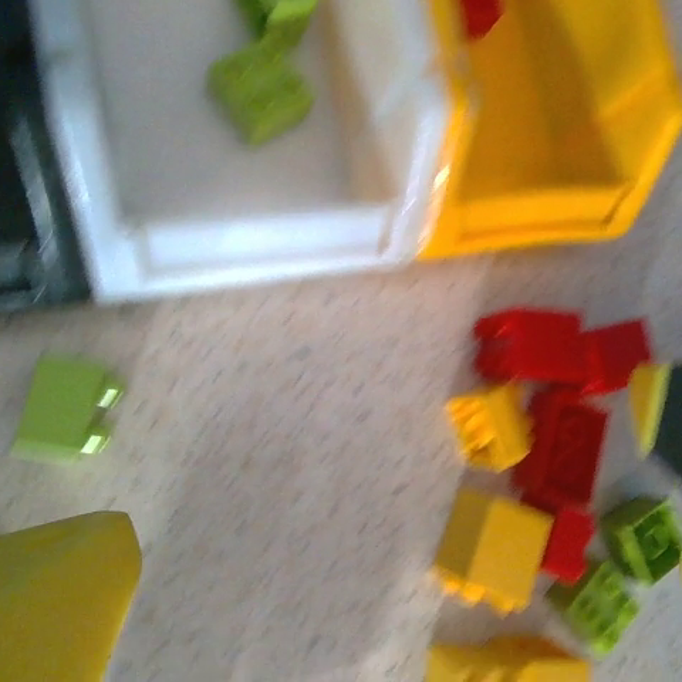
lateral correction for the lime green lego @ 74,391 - left
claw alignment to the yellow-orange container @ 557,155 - 0.080 meters to the right, then 0.026 meters up
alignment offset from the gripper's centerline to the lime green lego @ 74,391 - 0.108 meters to the left, then 0.023 meters down
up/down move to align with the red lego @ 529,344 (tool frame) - 0.041 meters down
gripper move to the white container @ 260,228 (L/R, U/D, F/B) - 0.053 meters to the left, then 0.019 meters up, then 0.124 meters forward
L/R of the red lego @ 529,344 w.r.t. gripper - right
